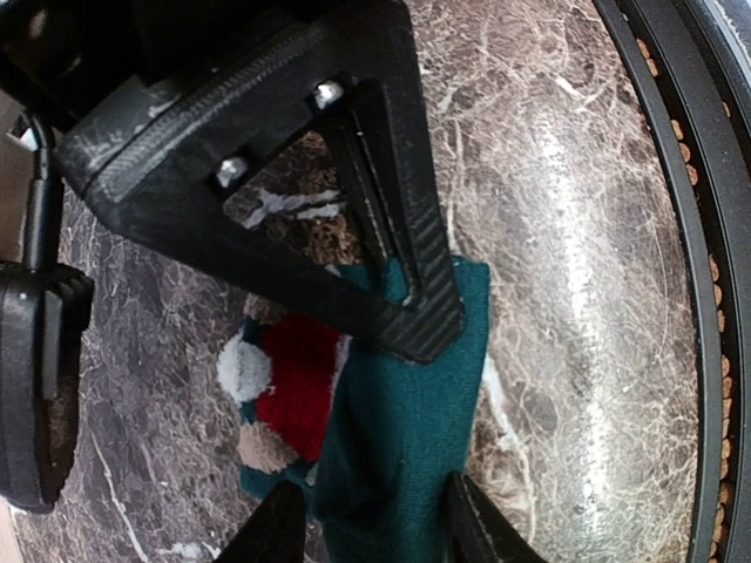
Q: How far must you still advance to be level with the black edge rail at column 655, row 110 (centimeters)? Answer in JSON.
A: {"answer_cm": 6.0}
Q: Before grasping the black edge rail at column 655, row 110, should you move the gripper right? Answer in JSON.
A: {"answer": true}
